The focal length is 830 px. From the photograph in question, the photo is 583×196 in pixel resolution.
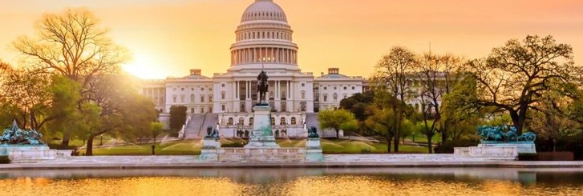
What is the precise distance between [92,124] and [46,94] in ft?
12.0

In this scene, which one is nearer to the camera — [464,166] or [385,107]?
[464,166]

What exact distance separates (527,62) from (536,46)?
1.17 metres

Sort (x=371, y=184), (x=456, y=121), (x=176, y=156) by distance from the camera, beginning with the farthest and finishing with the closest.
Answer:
1. (x=456, y=121)
2. (x=176, y=156)
3. (x=371, y=184)

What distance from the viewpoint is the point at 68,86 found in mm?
54400

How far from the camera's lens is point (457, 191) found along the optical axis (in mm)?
28873

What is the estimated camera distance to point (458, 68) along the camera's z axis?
61.8 metres

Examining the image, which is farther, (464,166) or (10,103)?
(10,103)

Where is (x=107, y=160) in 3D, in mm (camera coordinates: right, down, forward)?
(-10465, 3551, 46708)

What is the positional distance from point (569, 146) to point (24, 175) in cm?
3025

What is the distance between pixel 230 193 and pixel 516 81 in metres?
32.1

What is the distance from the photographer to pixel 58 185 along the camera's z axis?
1262 inches

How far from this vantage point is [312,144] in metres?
47.8

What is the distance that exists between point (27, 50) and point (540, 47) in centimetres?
3526

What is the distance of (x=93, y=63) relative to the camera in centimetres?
5979

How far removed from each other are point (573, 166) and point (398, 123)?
899 inches

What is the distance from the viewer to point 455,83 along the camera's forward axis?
206 ft

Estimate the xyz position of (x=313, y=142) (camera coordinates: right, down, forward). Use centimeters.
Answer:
(124, 254, 4778)

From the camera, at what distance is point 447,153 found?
54.3m

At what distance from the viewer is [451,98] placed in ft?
183

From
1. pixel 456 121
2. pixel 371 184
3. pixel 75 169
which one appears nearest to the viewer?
pixel 371 184

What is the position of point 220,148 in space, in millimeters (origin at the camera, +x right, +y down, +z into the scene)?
(-4078, 2918, 47742)
